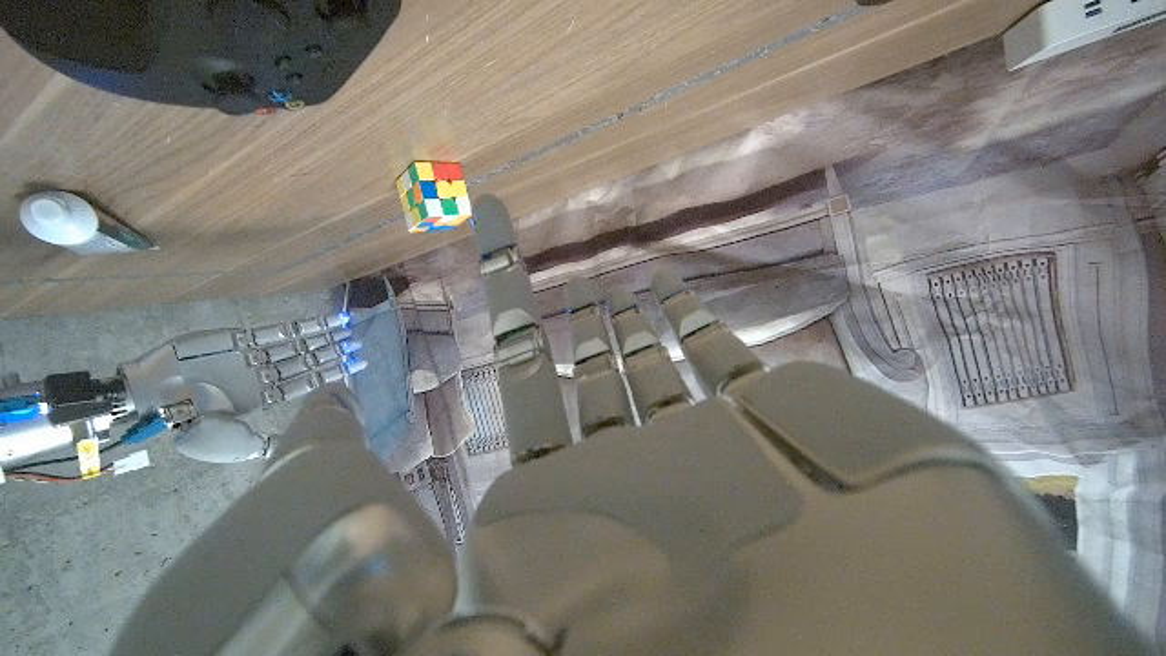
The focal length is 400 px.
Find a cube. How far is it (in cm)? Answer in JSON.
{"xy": [434, 194], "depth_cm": 43.8}
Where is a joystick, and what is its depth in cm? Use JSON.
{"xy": [203, 44], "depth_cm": 15.5}
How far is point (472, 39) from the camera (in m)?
0.27
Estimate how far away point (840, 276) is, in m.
0.62
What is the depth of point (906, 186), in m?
0.58
